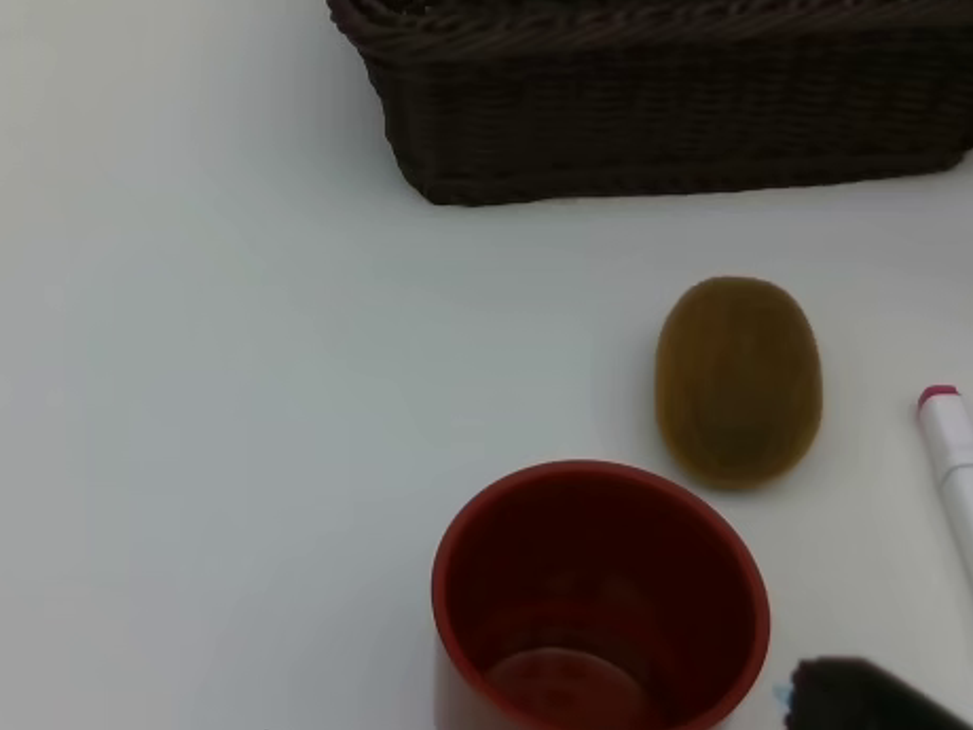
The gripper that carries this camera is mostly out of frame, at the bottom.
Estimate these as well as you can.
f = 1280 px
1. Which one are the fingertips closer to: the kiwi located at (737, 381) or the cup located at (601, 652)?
the cup
